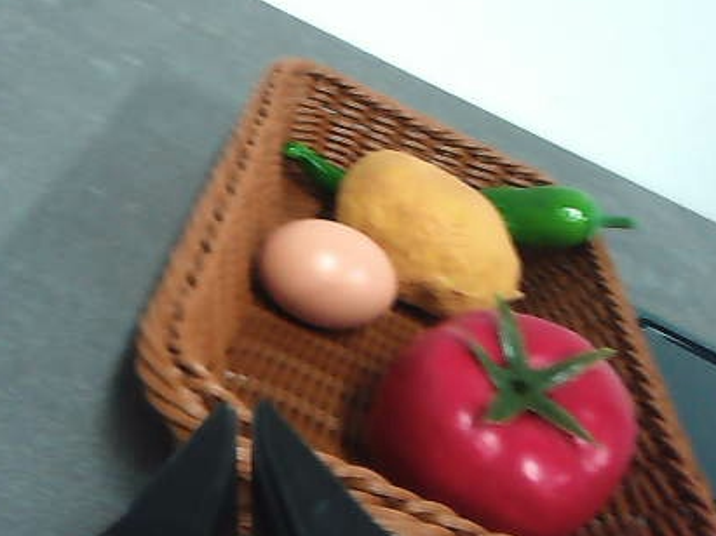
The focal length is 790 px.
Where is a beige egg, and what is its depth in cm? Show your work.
Location: (326, 272)
Opposite edges: (264, 244), (390, 307)
Size in the image = sqrt((390 - 264)^2 + (307 - 244)^2) = 141 px
True size ≈ 5.8 cm
Distance from the camera = focal length * true size / size in the image = 790 * 5.8 / 141 = 32.5 cm
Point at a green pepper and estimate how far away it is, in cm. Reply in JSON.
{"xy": [540, 213], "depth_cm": 39.8}
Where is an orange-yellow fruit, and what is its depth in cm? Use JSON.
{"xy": [427, 230], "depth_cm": 34.5}
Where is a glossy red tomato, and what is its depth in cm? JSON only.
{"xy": [502, 422], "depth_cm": 23.4}
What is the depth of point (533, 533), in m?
0.234
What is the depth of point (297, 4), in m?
0.704
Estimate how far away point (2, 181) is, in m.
0.341
